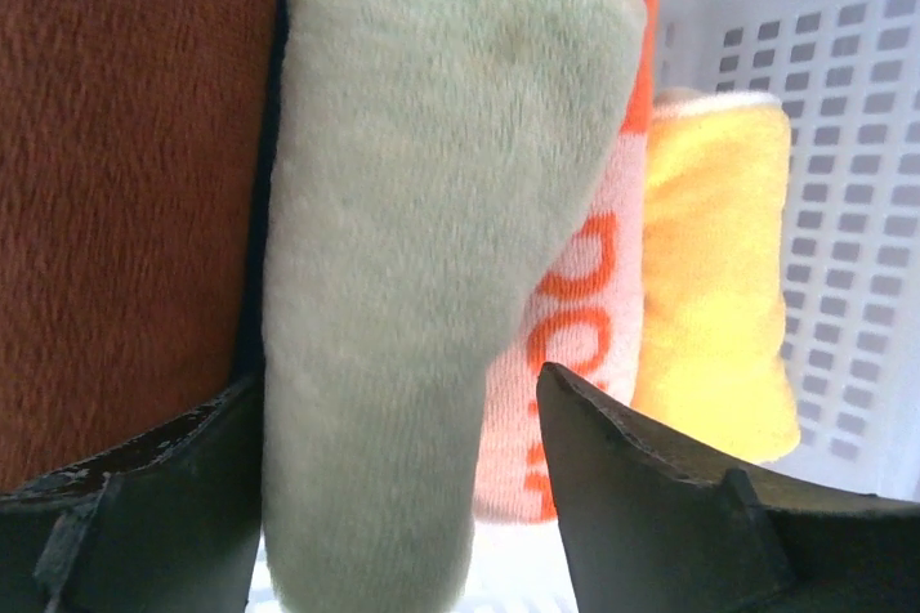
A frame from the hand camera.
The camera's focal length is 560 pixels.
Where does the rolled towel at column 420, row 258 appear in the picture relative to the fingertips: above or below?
In the picture, the rolled towel at column 420, row 258 is above the fingertips.
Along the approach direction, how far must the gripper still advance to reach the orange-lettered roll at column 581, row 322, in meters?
The fingertips would come level with the orange-lettered roll at column 581, row 322 after a forward move of 0.016 meters.
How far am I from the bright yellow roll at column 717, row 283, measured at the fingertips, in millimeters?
Measured from the fingertips, the bright yellow roll at column 717, row 283 is 118 millimeters away.
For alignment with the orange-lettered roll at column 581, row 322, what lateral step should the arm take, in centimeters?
To be in line with the orange-lettered roll at column 581, row 322, the fingertips should slide 4.9 centimeters to the right.
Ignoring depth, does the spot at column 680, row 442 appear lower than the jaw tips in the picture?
Yes.
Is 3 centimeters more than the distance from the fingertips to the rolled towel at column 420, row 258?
No
